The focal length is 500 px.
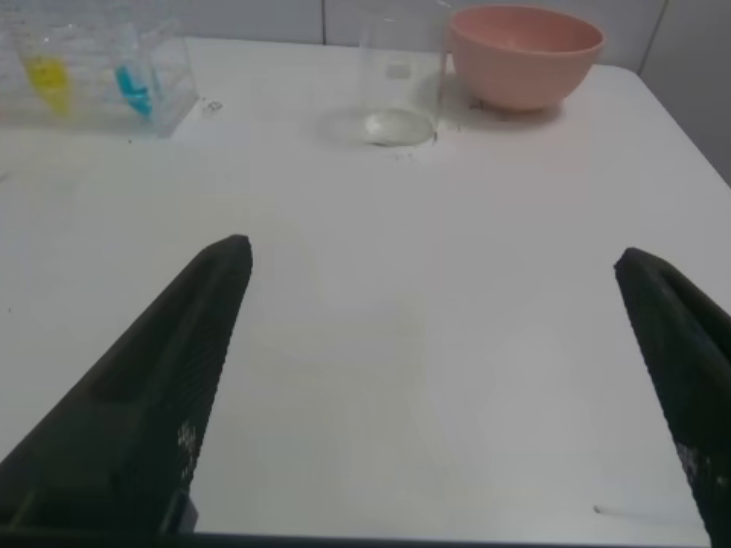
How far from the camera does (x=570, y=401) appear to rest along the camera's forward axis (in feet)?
0.819

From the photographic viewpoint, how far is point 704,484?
8.3 centimetres

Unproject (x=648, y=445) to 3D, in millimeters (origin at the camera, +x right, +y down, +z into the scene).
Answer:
(138, 83, 231)

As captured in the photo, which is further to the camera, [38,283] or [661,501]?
[38,283]

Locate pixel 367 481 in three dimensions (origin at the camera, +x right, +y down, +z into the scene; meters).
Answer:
(0.001, 0.093, 0.219)

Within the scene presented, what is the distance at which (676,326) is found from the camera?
9.2 cm

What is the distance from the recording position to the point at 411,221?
0.358 m

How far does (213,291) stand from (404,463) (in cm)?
15.6

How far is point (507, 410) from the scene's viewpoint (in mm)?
246

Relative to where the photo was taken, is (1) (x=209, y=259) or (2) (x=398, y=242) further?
(2) (x=398, y=242)

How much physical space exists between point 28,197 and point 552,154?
0.422m

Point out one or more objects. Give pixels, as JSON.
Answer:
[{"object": "beaker", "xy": [399, 84]}]

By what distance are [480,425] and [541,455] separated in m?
0.031

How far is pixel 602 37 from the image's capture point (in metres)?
0.451

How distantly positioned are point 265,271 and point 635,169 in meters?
0.330

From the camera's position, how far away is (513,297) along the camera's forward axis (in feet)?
0.995

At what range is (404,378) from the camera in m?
0.259

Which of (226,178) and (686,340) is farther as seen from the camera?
(226,178)
